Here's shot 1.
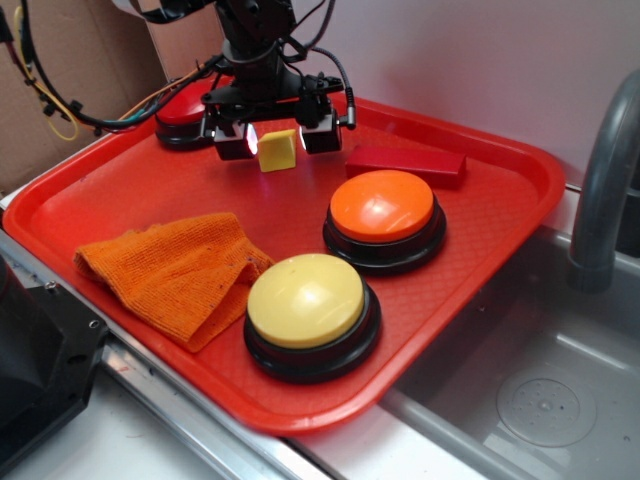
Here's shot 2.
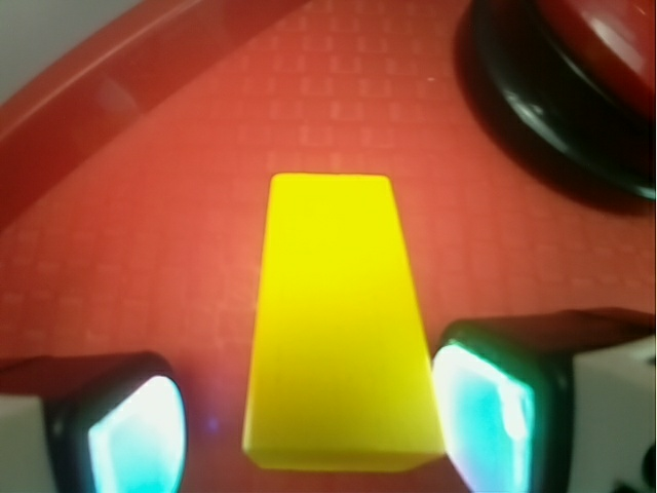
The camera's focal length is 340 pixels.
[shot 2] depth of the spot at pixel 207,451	0.076 m.
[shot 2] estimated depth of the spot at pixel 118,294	0.087 m.
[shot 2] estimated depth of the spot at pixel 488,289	0.088 m.
